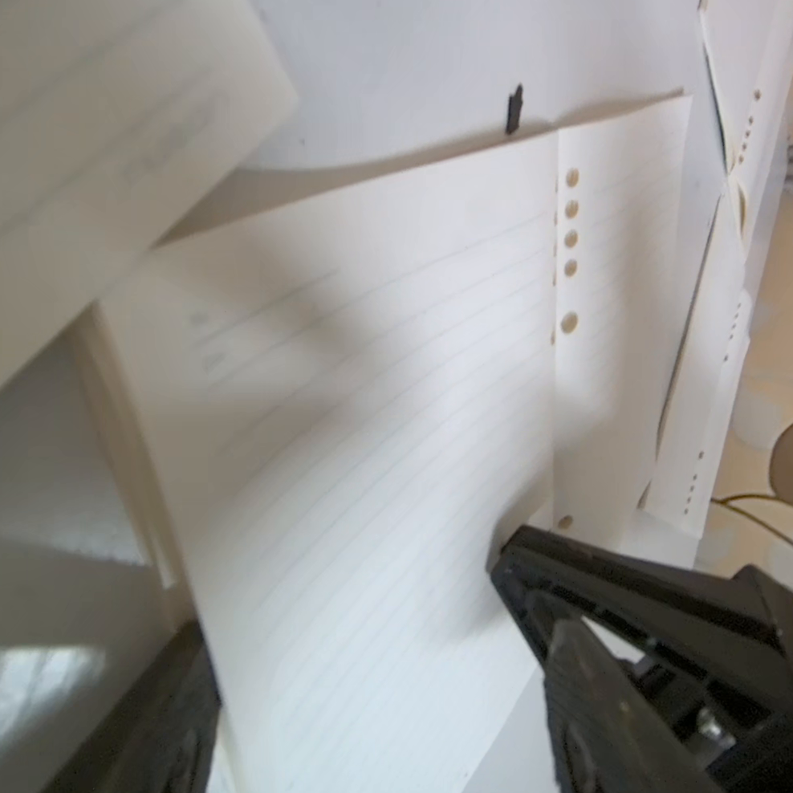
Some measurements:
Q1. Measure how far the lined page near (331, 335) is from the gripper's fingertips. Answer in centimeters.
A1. I estimate 5.6 centimeters.

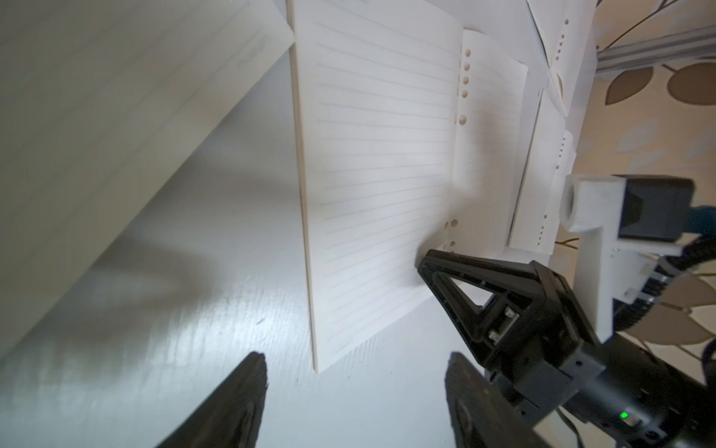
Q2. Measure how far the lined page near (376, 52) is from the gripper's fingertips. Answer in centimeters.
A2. I estimate 15.3 centimeters.

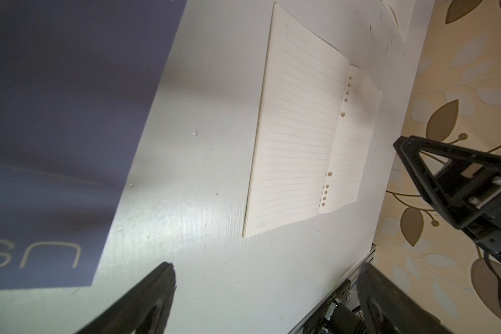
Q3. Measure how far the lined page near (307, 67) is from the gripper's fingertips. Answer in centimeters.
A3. I estimate 19.4 centimeters.

